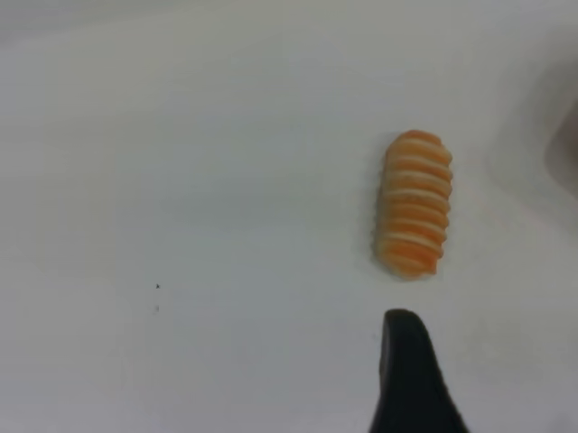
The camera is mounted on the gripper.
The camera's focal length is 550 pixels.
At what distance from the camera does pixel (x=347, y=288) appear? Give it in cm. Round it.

50 cm

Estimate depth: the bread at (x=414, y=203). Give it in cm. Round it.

49 cm

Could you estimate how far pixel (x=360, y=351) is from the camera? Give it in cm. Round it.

48 cm

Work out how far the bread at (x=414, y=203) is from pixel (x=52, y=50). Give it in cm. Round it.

41 cm

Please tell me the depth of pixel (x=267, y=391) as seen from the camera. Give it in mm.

462 mm

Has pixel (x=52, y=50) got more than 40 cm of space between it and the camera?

Yes

